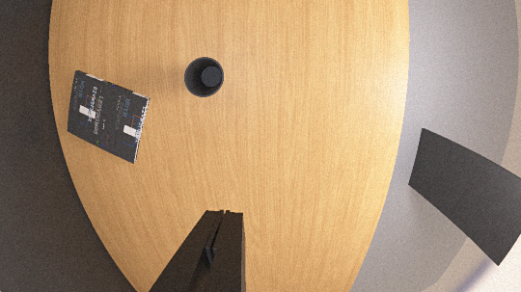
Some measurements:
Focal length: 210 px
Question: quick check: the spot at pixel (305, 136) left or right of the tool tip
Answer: right

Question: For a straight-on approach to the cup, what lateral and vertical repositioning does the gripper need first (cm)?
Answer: 12.8 to the left, 7.6 up

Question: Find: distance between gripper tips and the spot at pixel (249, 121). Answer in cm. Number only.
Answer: 36.2

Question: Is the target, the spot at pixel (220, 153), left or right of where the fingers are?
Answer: left

